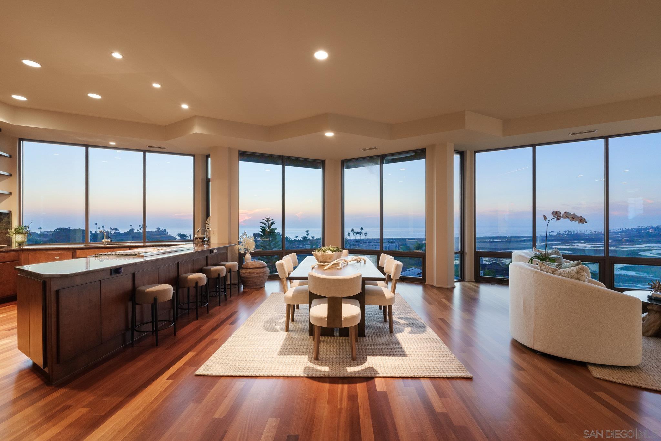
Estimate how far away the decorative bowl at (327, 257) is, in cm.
389.5
